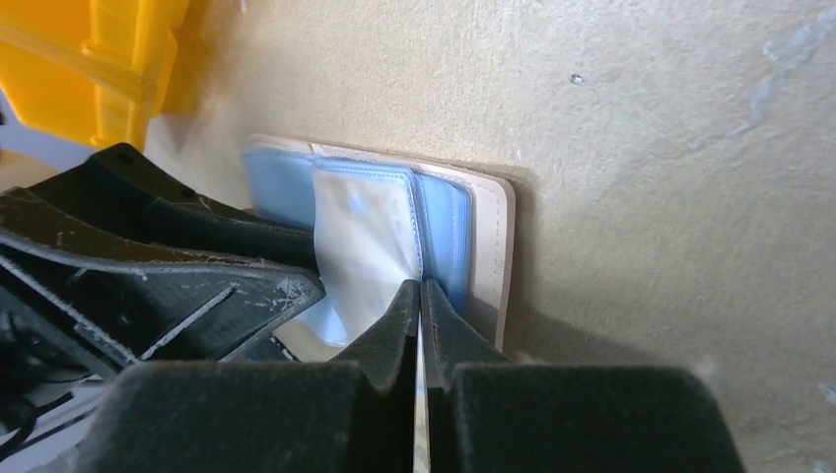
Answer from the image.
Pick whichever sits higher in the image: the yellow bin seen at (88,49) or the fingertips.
the yellow bin seen at (88,49)

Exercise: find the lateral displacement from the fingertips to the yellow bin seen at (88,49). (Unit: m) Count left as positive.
+0.15

